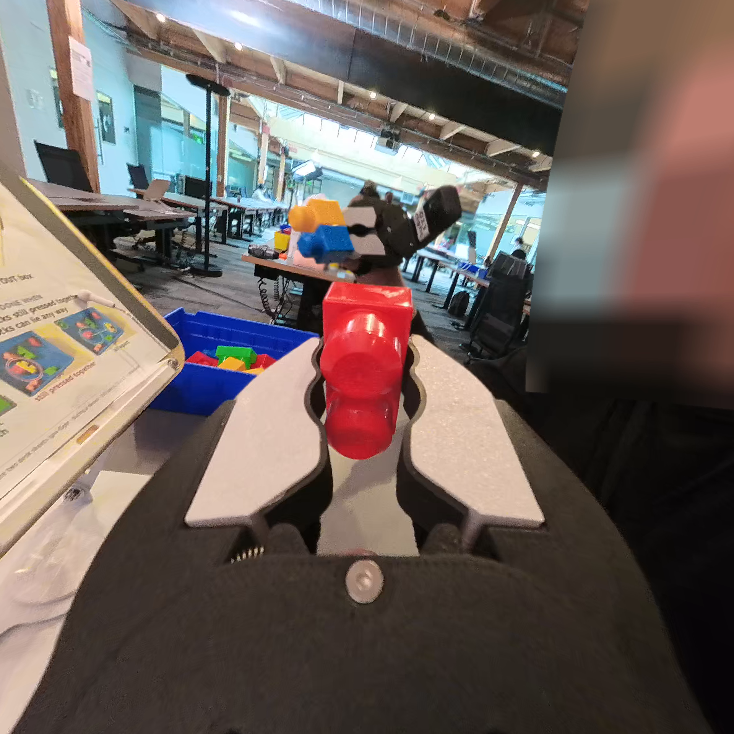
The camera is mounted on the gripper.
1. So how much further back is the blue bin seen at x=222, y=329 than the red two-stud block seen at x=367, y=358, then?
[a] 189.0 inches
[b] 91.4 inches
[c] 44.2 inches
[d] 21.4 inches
[d]
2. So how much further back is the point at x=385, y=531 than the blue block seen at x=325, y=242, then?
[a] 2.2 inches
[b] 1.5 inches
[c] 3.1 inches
[a]
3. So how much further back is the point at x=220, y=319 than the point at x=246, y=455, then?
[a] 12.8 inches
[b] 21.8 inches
[b]
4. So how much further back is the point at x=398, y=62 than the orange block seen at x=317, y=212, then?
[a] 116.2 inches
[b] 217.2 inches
[a]
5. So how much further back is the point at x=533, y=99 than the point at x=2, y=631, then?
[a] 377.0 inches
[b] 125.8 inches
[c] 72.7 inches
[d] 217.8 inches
[b]
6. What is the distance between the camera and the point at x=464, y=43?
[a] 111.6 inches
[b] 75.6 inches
[a]
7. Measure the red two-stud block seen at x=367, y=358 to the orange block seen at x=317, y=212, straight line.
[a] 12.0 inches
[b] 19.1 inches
[a]
